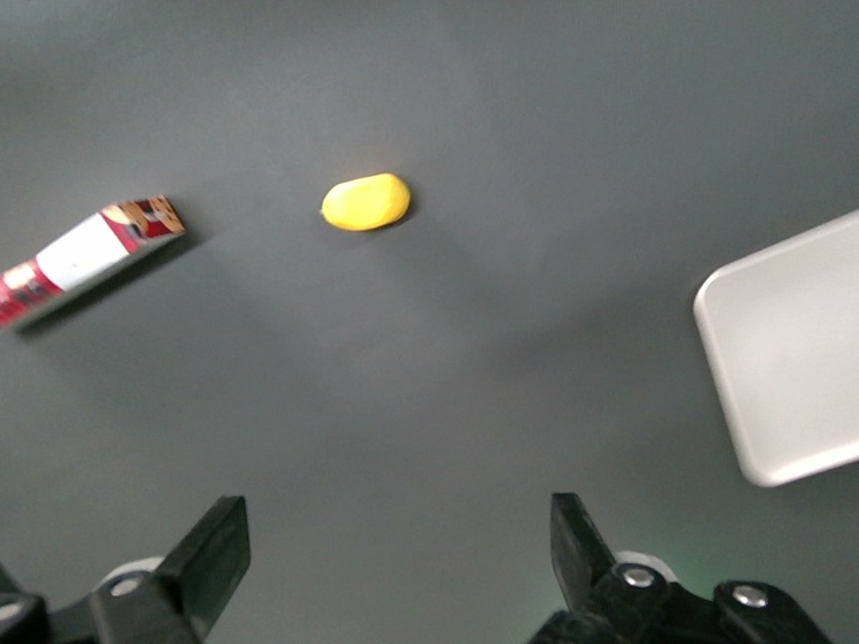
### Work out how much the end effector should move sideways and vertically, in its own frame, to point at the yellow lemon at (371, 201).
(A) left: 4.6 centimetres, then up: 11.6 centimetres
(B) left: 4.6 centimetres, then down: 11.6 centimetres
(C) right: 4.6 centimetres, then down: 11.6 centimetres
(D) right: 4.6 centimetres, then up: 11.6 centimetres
A

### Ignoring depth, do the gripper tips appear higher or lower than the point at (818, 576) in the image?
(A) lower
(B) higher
B

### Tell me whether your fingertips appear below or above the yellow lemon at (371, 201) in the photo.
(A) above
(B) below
B

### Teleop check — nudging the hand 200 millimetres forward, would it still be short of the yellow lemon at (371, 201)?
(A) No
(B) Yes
B

